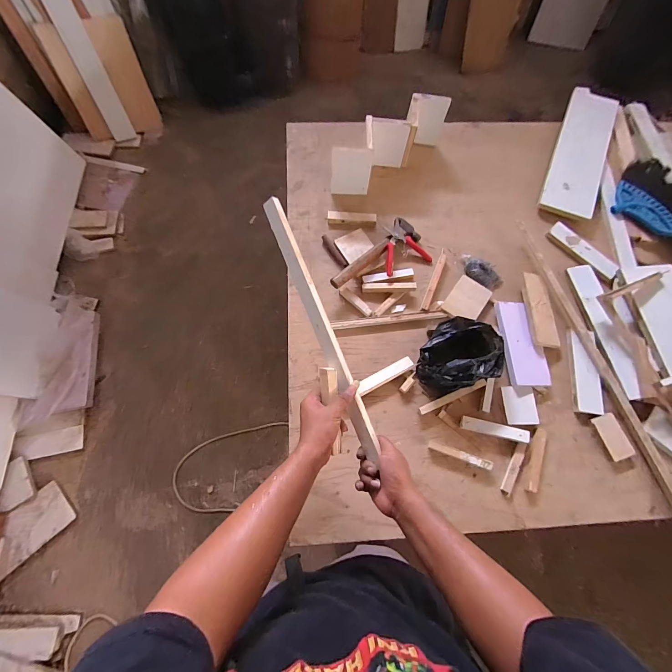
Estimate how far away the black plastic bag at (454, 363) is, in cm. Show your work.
Edge pixels: (417, 360), (504, 360)
Physical size ≈ 21.0 cm
Size in the image = 504 - 417 = 87 px
Focal length ≈ 320 px
Distance from the camera = focal length * physical size / size in the image = 320 * 21.0 / 87 = 77.2 cm
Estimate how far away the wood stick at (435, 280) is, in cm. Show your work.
Edge pixels: (444, 251), (423, 311)
Physical size ≈ 17.2 cm
Size in the image = sqrt((444 - 423)^2 + (311 - 251)^2) = 64 px
Distance from the camera = focal length * physical size / size in the image = 320 * 17.2 / 64 = 86.0 cm
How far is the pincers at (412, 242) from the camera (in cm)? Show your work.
Edge pixels: (393, 220), (393, 272)
Physical size ≈ 14.4 cm
Size in the image = 272 - 220 = 52 px
Distance from the camera = focal length * physical size / size in the image = 320 * 14.4 / 52 = 88.6 cm
